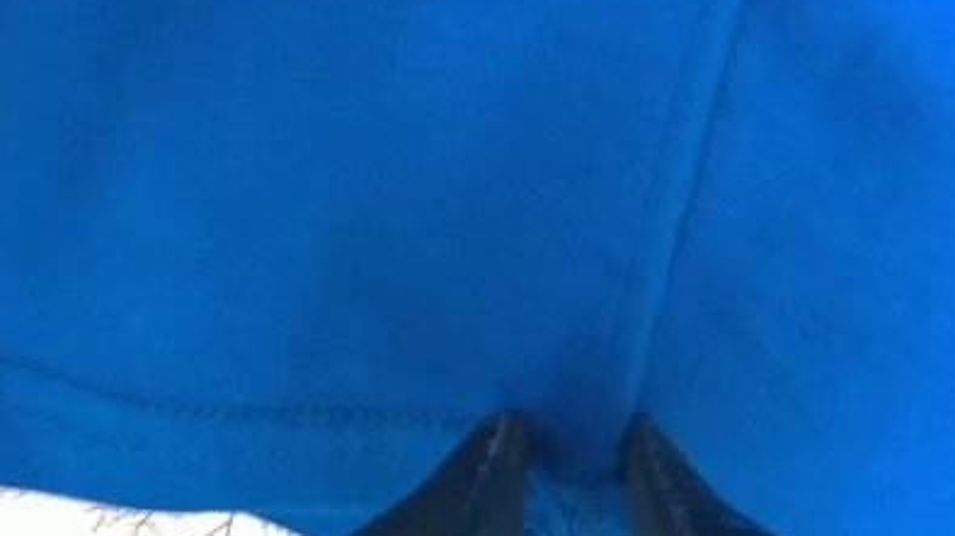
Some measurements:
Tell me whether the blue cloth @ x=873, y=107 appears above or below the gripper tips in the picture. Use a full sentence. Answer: In the picture, the blue cloth @ x=873, y=107 is above the gripper tips.
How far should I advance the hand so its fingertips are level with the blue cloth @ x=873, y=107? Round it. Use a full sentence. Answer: Ignoring sideways offset, the blue cloth is ahead of the fingertips along the tool axis by 2 cm.
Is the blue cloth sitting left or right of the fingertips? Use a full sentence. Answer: Horizontally, the blue cloth is offset from the gripper to the right.
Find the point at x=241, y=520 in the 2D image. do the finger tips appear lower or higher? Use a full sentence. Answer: In the 2D image, the finger tips appear higher than the point at x=241, y=520.
